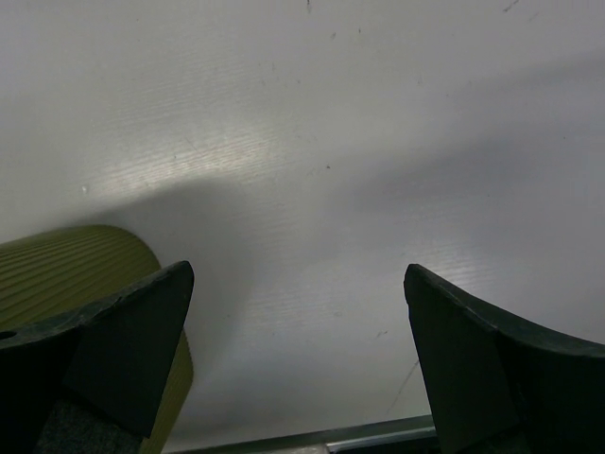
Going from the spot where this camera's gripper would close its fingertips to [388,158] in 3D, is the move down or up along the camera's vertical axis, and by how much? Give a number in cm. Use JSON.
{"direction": "up", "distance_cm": 7.1}

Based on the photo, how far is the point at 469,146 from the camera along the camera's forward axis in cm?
28.9

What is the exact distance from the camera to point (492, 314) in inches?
3.62

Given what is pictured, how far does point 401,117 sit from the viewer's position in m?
0.287

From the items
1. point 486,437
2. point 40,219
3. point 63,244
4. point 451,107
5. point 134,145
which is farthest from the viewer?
point 40,219

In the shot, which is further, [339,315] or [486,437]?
[339,315]

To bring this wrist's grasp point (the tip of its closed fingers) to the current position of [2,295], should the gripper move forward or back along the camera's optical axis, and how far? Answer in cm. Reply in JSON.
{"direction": "forward", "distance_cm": 3.8}

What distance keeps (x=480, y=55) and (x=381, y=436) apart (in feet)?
1.129

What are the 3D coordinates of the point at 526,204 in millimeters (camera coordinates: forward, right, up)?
(296, 173, 16)

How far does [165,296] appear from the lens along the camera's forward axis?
0.408 ft

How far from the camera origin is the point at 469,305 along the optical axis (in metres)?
0.097

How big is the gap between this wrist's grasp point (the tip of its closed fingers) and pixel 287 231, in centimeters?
16.6

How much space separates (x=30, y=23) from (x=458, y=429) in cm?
38.6

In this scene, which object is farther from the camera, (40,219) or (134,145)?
(40,219)

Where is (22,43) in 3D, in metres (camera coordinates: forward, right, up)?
(0.293, -0.230, 0.143)

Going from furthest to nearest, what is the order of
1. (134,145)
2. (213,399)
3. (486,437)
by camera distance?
(213,399), (134,145), (486,437)

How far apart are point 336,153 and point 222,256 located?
131 millimetres

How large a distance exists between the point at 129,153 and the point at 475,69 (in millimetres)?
283

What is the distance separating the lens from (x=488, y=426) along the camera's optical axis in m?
0.078

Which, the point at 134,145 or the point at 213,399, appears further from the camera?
the point at 213,399

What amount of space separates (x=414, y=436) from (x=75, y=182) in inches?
15.19

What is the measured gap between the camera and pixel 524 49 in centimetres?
27.0

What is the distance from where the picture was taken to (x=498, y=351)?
2.90 inches

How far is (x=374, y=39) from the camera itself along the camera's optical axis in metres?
0.275

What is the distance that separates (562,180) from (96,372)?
0.329m

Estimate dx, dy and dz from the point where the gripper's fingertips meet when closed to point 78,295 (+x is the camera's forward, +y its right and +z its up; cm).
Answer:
(7.5, -13.6, -2.4)

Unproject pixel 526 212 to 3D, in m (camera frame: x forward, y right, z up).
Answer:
(0.297, 0.174, 0.010)
